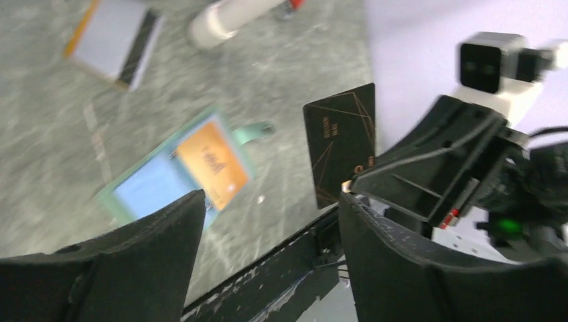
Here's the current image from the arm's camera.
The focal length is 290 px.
**Question:** A point one quarter of the way from the gold card near (x=207, y=157) toward the dark card near (x=337, y=115) lies on which side of the gold card near (x=207, y=157), right or left?
**Answer:** right

**Question:** Which side of the dark card near (x=337, y=115), right or left from the camera's view, is nearer to the gold card near (x=207, y=157) for a hand to reach in?
**Answer:** left

**Question:** Suppose the lens is sharp at the distance of the dark card near (x=337, y=115). Is the gold card near (x=207, y=157) blurry from being behind the focus or in front of the focus?
**Answer:** behind the focus

